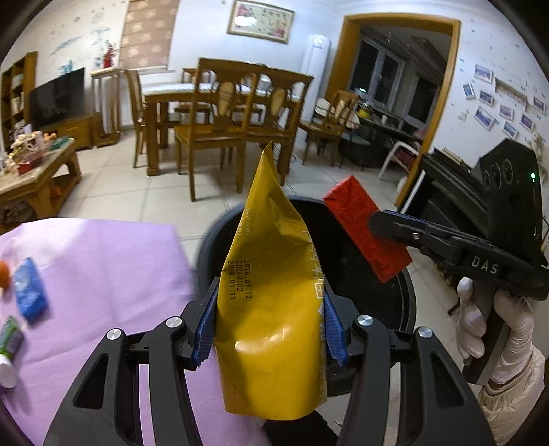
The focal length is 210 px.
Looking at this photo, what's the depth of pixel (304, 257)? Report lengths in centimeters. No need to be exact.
10 centimeters or so.
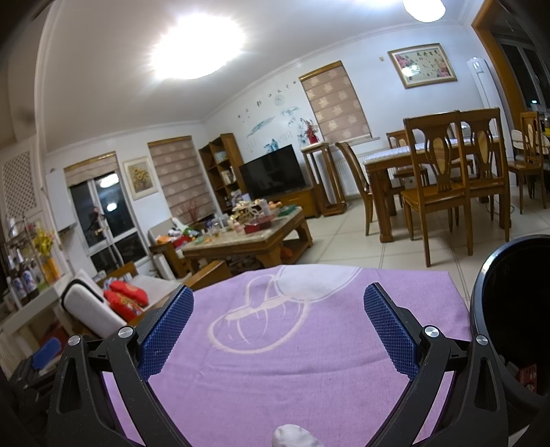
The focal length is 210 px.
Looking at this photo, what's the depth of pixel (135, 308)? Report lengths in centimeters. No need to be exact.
93 centimeters or so.
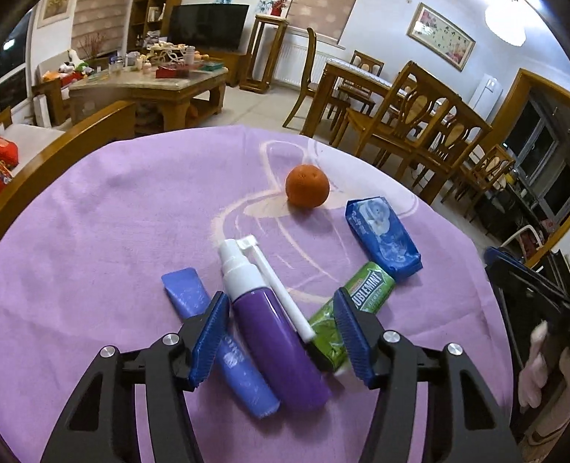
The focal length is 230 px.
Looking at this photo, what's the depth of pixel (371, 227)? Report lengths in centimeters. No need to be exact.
18 centimeters or so.
